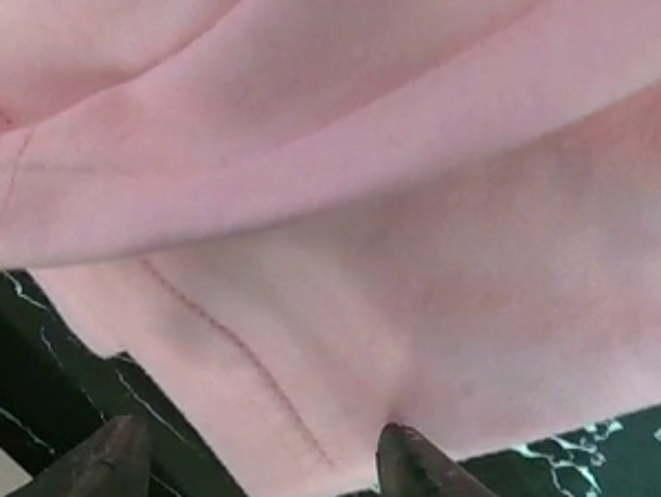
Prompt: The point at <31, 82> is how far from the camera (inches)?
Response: 5.6

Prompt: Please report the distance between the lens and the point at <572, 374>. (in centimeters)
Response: 13.2

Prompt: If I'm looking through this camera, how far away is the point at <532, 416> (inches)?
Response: 5.5

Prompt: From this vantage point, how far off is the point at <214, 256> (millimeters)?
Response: 143

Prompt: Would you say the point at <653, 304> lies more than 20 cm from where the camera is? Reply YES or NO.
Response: NO

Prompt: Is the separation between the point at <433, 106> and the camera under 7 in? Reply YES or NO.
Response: YES

